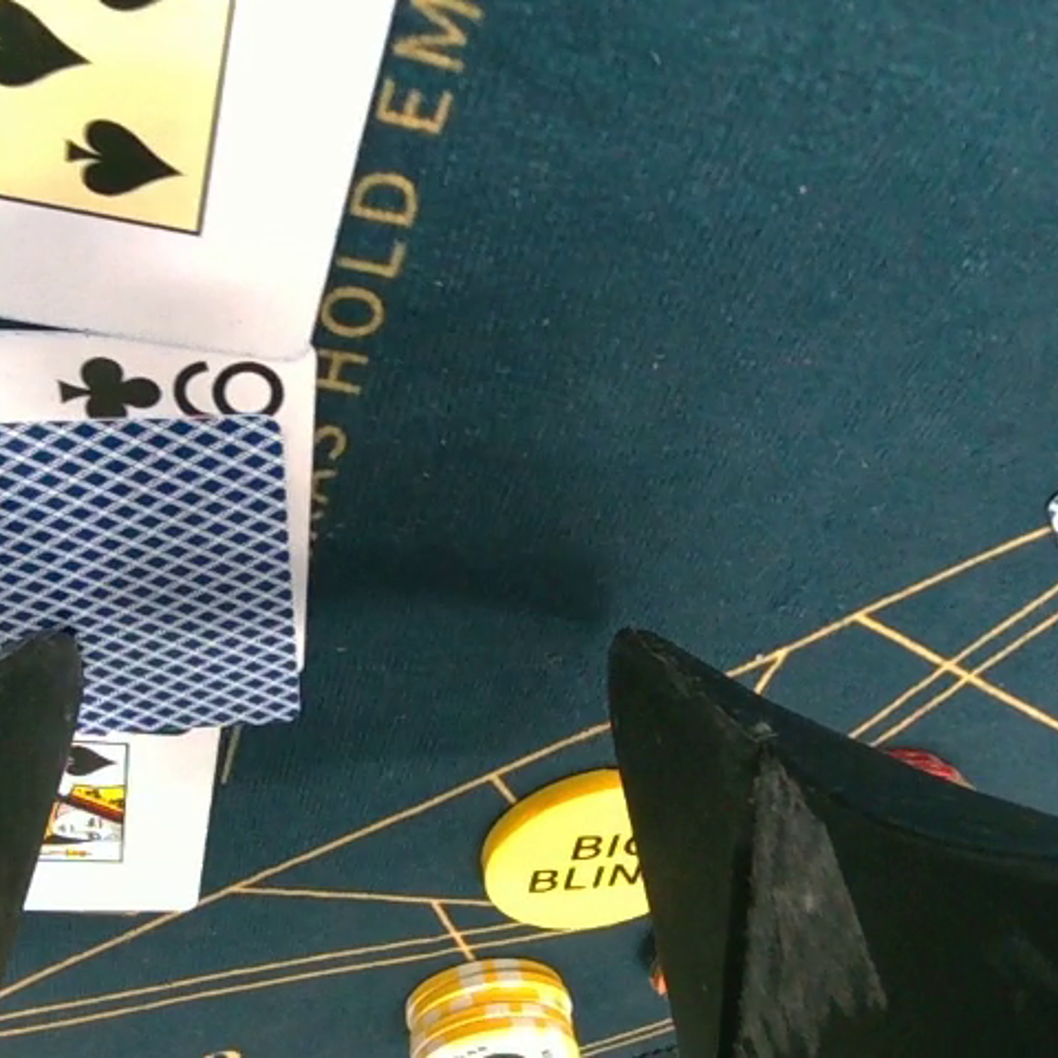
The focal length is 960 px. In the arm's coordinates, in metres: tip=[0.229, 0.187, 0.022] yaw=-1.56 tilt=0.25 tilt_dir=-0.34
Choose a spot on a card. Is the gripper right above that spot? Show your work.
Card: pixel (51, 164)
Going straight down, the gripper lands at: (335, 629)
Error right in the image: about -0.028 m
Error up in the image: about 0.074 m
Image right, in the arm's axes = (cos(yaw), sin(yaw)) = (cos(-1.56), sin(-1.56)) = (0.011, -1.000)
Image up, in the arm's axes = (-sin(yaw), cos(yaw)) = (1.000, 0.011)
Move = error right * image right + error up * image up = -0.028 * (0.011, -1.000) + 0.074 * (1.000, 0.011) = (0.074, 0.029) m
Target = tip + move = (0.229, 0.187) + (0.074, 0.029) = (0.303, 0.216) m
Length of the move = sqrt(0.074^2 + 0.029^2) = 0.079 m
Lined up (within 0.02 m)? 0.079 >= 0.02, so no
